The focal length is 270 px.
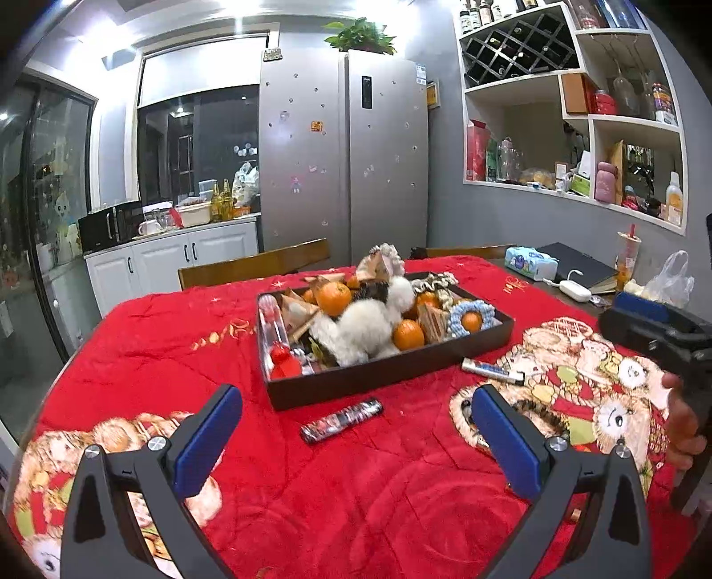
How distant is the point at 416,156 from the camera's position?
1304 mm

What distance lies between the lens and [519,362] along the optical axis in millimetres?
299

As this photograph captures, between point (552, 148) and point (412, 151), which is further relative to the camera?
point (412, 151)

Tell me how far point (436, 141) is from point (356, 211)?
639 millimetres

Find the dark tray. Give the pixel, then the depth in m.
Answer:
[378,379], 0.270 m

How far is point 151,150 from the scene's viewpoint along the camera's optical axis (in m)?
1.42

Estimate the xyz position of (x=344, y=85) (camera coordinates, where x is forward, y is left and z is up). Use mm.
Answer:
(1029, 63, 1085)

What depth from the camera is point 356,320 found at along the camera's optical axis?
276mm

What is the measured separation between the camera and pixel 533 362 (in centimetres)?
29.5

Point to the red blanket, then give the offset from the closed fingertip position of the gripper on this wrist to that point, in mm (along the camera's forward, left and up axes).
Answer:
(356, 512), offset (20, 0, -110)

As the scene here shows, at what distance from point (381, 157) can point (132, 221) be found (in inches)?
66.02

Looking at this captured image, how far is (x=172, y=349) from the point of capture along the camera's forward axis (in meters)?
0.32

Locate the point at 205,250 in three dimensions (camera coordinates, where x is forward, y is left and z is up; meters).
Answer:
(1.510, 0.952, 0.341)

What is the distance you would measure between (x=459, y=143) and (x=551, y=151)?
506 millimetres

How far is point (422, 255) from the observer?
2.626 feet

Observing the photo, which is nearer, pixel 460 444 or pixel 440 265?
pixel 460 444

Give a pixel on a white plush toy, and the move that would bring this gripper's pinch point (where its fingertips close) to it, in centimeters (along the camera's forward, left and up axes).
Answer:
(356, 330), offset (14.2, 0.0, 1.0)

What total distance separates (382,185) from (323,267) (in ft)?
1.72

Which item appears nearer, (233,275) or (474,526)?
(474,526)

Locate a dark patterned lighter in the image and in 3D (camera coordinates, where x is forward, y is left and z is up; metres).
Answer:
[341, 421], at (0.226, 0.013, -0.103)

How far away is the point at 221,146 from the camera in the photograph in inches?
63.44
